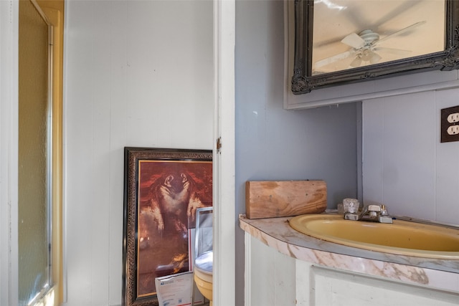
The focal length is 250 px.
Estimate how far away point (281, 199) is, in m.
0.896
